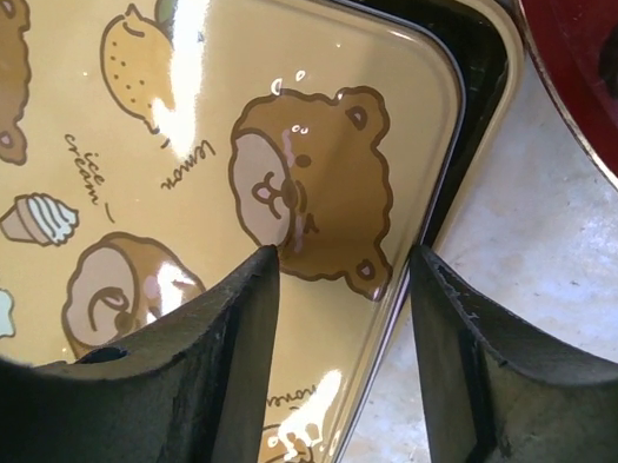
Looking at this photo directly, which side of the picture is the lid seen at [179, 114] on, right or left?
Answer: left
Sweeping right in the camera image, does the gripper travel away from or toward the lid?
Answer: away from
